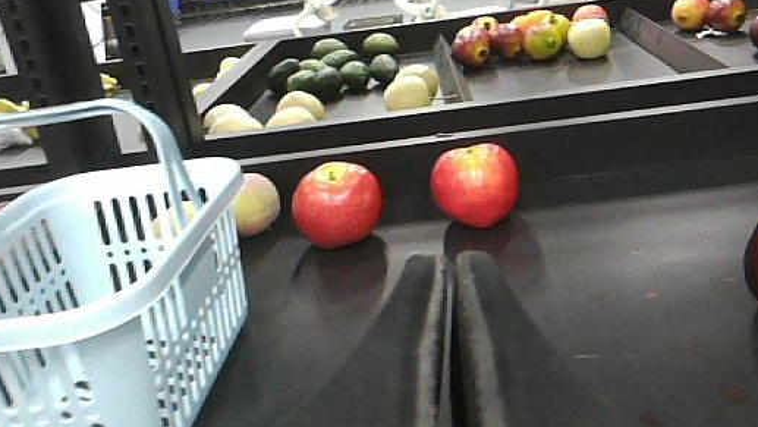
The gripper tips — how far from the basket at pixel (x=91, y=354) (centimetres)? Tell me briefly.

Approximately 40.7 cm.

